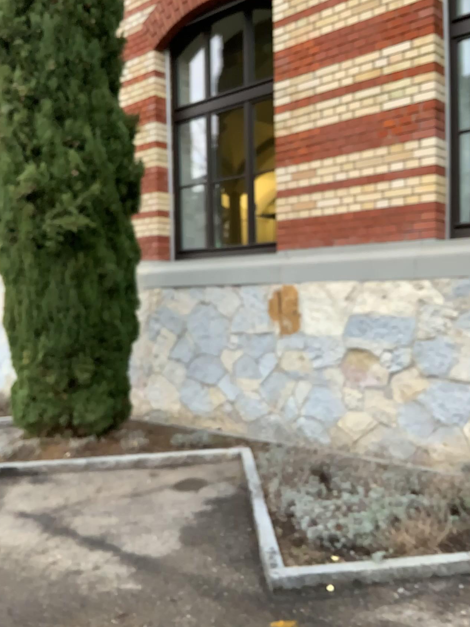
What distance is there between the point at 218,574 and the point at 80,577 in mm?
726

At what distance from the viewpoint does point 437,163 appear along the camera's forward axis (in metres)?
4.52

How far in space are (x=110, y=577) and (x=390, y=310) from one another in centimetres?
282

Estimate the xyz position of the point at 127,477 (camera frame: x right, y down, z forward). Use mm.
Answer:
(-862, 1310, 4855)

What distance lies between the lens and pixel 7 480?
497 centimetres

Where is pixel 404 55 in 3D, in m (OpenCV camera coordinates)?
(1.34, -2.03, 4.69)

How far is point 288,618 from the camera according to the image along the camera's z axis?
2.64 m

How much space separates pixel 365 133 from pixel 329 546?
330cm

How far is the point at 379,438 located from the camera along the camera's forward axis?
4832 mm

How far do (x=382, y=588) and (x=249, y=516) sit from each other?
1193 millimetres

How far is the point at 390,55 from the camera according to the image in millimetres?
4777

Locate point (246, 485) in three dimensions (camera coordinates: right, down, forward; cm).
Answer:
(8, 125, 440)

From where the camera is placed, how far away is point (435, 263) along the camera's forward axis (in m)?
4.50

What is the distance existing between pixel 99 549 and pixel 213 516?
759mm

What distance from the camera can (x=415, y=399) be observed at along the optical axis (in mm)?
4624

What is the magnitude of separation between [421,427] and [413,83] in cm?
266

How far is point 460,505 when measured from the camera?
3.36 metres

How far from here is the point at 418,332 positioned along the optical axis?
15.1ft
